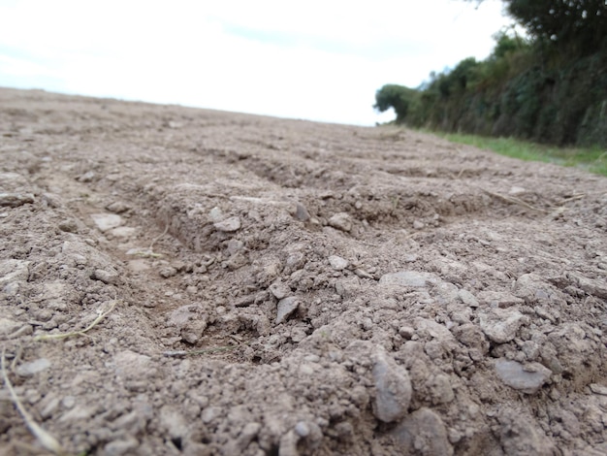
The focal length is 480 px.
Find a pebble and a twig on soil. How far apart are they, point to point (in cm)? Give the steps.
Pebble: at (390, 388), depth ≈ 30.0 cm
Twig on soil: at (79, 332), depth ≈ 33.0 cm
Gap in the image plane ≈ 21.0 cm
Depth gap = 33.0 - 30.0 = 3.0 cm
Straight-line distance = √(gap in the image plane² + depth gap²) = √(21.0² + 3.0²) = 21.2 cm
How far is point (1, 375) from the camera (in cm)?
28.6
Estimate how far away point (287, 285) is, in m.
0.42
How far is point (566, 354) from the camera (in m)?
0.35
